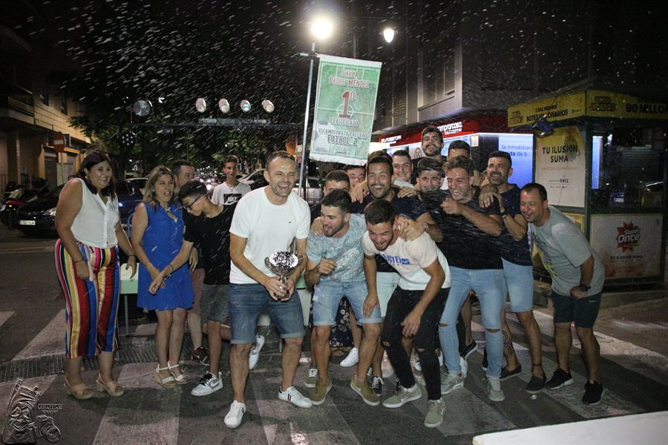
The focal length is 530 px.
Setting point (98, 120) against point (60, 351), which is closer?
point (60, 351)

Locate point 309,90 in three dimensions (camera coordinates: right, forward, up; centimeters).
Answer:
(-26, 575, 144)

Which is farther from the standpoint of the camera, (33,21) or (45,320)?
(33,21)

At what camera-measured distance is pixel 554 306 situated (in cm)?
461

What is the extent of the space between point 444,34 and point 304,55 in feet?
47.7

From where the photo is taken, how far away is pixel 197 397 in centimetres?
446

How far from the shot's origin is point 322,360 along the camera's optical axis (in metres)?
4.36

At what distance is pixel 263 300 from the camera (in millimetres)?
4109

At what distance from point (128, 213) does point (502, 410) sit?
513 inches

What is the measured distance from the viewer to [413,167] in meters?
5.94

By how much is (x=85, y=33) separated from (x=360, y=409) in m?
25.9

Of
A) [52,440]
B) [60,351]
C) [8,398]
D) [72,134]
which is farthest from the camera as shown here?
[72,134]

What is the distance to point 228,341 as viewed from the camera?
19.1 ft

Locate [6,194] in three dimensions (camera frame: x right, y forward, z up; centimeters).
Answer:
(-1197, 1923, 102)

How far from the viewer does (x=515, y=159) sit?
17.4 metres

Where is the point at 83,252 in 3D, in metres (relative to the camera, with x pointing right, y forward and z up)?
(-2.01, 4.23, -0.24)

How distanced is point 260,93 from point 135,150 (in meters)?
9.63

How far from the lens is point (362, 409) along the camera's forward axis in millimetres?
4262

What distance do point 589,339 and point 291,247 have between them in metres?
2.63

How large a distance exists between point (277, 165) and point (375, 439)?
2100 millimetres

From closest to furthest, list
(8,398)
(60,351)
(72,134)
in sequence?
(8,398), (60,351), (72,134)

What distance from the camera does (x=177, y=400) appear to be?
4387mm

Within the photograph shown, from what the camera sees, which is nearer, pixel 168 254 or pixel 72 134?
pixel 168 254
